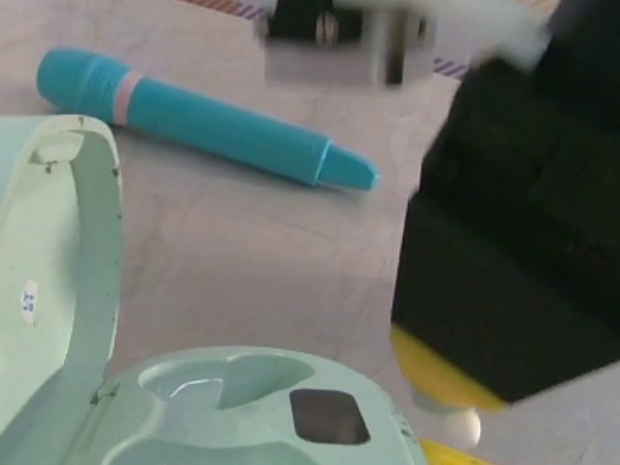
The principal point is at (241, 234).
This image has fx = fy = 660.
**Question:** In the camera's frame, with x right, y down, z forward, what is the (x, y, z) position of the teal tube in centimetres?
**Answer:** (-2.5, -6.7, 42.6)

